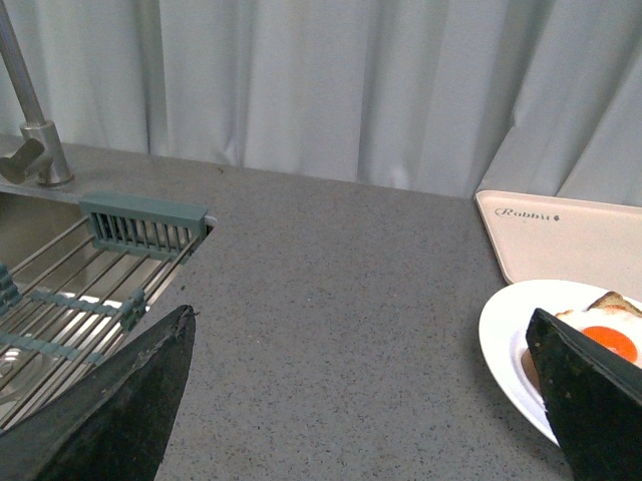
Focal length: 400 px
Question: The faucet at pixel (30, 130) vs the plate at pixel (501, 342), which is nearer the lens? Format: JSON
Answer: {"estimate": "plate"}

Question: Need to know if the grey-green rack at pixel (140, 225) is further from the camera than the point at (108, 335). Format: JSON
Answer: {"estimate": true}

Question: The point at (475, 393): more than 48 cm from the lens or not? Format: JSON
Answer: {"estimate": false}

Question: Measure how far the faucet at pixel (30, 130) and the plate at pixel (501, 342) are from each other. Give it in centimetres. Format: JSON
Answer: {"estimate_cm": 68.6}

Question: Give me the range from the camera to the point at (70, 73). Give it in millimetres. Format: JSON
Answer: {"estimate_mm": 696}

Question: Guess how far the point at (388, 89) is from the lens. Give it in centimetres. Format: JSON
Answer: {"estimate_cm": 60.8}

